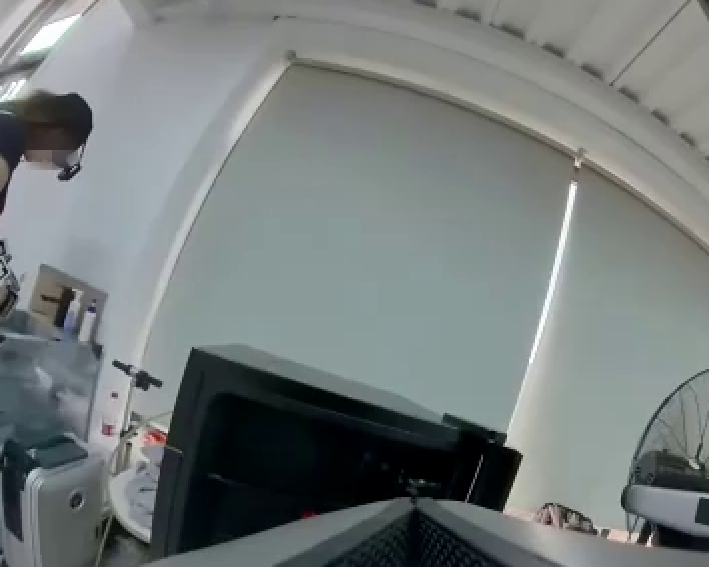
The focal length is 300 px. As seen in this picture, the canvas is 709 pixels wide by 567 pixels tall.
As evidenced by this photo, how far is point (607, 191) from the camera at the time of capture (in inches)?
54.18

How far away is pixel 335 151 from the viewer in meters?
1.51

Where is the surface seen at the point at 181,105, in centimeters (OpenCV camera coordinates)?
(-88.2, -91.8, 141.9)

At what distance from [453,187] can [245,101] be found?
1163mm

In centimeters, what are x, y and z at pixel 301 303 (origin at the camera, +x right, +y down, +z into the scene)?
(-23.1, 8.4, 132.9)

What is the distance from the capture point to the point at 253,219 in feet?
4.75

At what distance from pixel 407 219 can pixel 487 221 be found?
0.38 metres

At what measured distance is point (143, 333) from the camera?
1.32 meters

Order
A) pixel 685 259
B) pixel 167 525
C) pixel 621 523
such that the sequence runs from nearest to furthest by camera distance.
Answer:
pixel 167 525 → pixel 621 523 → pixel 685 259

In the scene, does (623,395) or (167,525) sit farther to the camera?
(623,395)

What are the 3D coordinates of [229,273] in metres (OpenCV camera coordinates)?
(-0.573, -0.057, 1.392)

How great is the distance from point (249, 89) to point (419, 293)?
4.538ft

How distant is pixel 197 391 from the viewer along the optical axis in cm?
28.9

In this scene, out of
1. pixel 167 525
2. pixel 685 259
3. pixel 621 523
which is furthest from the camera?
pixel 685 259

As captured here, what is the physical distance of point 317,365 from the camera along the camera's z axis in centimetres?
126.1

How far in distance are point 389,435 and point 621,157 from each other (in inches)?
76.47

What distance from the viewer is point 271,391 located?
1.004 ft

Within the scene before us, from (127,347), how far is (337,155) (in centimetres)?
132.0

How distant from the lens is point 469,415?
45.60 inches

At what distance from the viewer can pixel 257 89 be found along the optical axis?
62.15 inches

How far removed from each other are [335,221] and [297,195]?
0.23 metres

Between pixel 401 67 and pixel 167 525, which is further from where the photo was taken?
pixel 401 67

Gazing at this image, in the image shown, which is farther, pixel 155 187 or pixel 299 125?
pixel 299 125
